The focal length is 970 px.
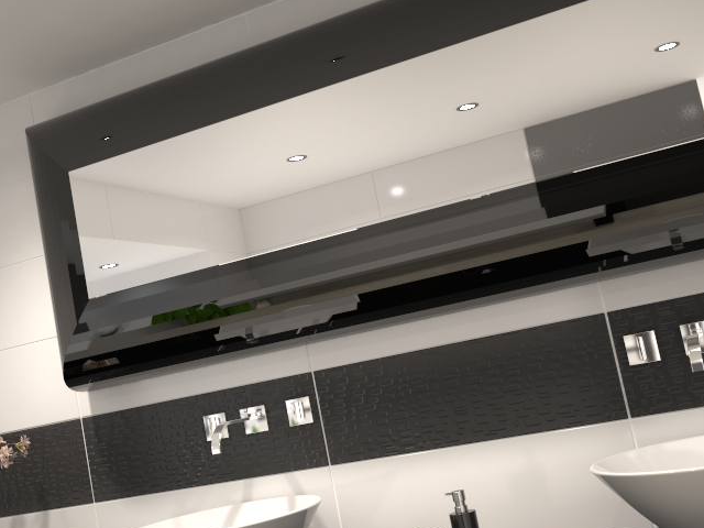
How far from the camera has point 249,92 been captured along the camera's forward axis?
106 inches

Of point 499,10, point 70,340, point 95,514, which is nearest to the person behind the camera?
point 499,10

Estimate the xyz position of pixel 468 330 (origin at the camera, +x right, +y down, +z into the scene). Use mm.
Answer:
(318, 183, 2696)

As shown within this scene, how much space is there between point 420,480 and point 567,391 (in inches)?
19.0

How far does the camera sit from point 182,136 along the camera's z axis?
2.77 meters

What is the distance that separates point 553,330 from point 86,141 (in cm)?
147

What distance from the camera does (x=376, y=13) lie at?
8.55ft

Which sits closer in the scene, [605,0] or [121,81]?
[605,0]

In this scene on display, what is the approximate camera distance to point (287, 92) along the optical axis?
2.65 meters

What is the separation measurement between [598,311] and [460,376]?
413 mm

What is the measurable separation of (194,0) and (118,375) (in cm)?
115

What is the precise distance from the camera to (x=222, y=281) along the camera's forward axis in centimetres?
271

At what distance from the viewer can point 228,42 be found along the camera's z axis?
303 centimetres

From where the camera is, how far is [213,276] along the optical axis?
272 centimetres

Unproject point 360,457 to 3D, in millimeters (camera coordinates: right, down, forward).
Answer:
(23, 554, 2801)

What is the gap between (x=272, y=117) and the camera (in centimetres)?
266

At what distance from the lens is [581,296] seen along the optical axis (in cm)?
258

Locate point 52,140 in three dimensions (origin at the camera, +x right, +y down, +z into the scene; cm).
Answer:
(-93, -38, 298)

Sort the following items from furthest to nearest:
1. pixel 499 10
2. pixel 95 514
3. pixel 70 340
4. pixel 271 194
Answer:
pixel 95 514
pixel 70 340
pixel 271 194
pixel 499 10

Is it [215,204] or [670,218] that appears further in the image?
[215,204]

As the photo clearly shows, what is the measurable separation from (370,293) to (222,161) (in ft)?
1.85

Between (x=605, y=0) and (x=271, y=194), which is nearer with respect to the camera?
(x=605, y=0)

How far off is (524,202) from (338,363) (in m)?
0.78
